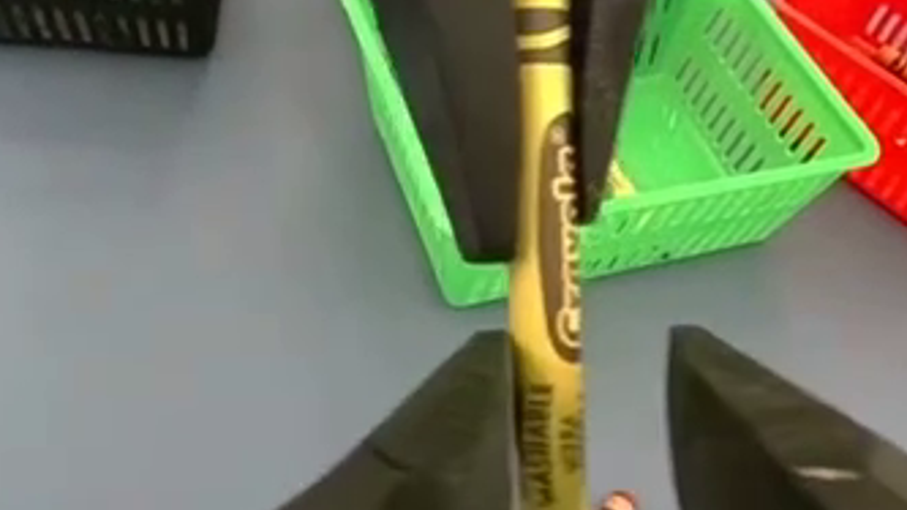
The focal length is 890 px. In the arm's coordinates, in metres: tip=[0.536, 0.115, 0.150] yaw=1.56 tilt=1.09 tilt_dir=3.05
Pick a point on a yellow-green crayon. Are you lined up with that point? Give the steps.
Yellow-green crayon: at (546, 214)
Spot straight below the gripper: (589, 382)
Offset right in the picture ≈ -0.008 m
Offset up in the picture ≈ 0.011 m
Picture right, in the arm's axes = (cos(yaw), sin(yaw)) = (cos(1.56), sin(1.56)) = (0.011, 1.000)
Picture up, in the arm's axes = (-sin(yaw), cos(yaw)) = (-1.000, 0.011)
Move = offset right * picture right + offset up * picture up = -0.008 * (0.011, 1.000) + 0.011 * (-1.000, 0.011) = (-0.011, -0.008) m
New position = tip + move = (0.536, 0.115) + (-0.011, -0.008) = (0.525, 0.107) m
Length of the move = sqrt((-0.011)^2 + (-0.008)^2) = 0.014 m
Lined up (within 0.02 m)? 0.014 < 0.02, so yes
